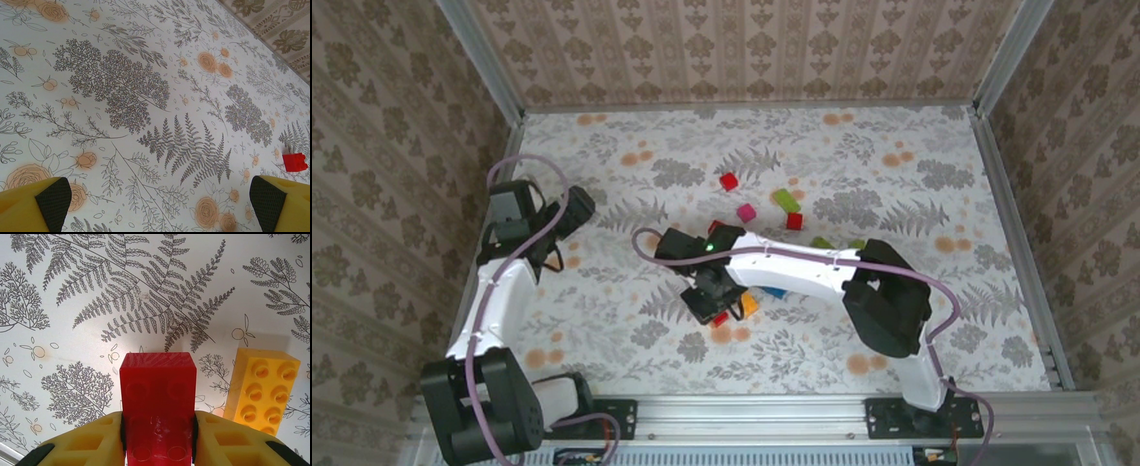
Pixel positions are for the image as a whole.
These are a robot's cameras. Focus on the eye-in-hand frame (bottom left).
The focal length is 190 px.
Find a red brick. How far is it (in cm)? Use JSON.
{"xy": [157, 384], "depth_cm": 8.3}
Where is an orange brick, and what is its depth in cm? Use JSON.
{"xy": [261, 388], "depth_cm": 11.8}
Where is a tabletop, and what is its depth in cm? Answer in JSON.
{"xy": [72, 306], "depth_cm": 12.8}
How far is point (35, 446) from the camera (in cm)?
17.0
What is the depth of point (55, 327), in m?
0.13
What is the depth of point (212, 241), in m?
0.11
